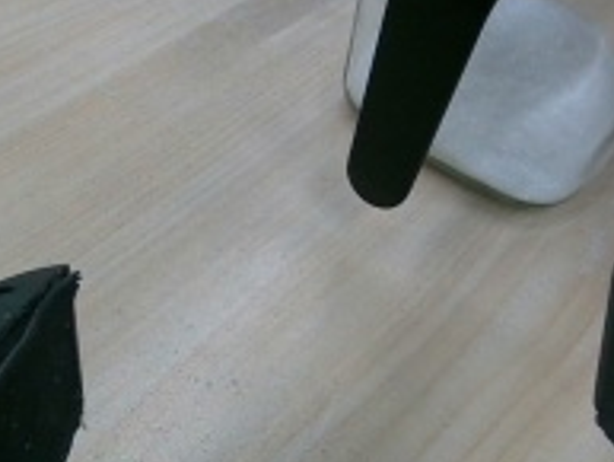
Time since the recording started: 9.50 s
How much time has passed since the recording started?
9.50 s have passed since the recording started.
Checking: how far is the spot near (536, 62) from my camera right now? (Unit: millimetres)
155
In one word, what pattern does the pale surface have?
Woodgrain
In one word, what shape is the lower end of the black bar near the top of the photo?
Rounded
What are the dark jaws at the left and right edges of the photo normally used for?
Gripping and picking up objects
